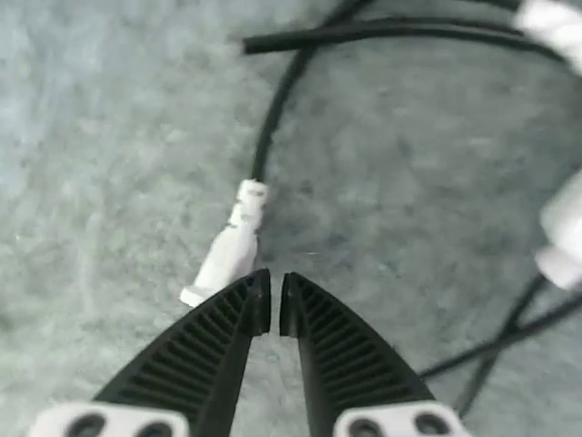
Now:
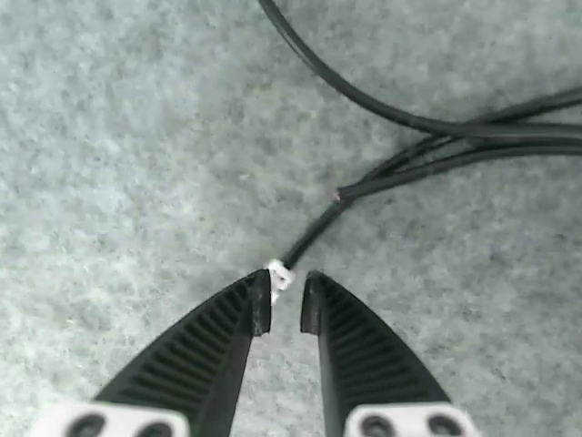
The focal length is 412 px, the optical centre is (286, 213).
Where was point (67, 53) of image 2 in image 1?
out of view
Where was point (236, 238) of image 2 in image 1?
[139, 97]
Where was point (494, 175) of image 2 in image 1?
[408, 53]
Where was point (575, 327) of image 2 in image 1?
[472, 226]
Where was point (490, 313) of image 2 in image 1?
[390, 205]
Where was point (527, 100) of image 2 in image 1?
out of view
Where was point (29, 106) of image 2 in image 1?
out of view
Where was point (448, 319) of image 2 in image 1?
[349, 208]
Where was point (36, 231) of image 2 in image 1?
out of view
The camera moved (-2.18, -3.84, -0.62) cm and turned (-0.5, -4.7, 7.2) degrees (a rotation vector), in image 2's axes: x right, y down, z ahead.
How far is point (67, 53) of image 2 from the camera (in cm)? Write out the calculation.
Match in image 1: out of view, so can't triangulate
Depth ≈ 12.9 cm
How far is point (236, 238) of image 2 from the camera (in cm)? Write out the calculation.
Match in image 1: (139, 97)
Lens distortion: small
Without the rotation = (139, 97) rotated by (0.5, 4.7, -7.2) degrees = (163, 113)
Parallax in y = 113 − 238 = -125 px
Pixels from centre = 113 − 213 = -100 px
Depth = (focal length × move down − pixels from centre × move ahead) ÷ parallax = (412 × (-3.84) − (-100) × (-0.62)) ÷ (-125) = (-1582.08 − 62) ÷ (-125) = -1644.08 ÷ (-125) = 13.2 cm
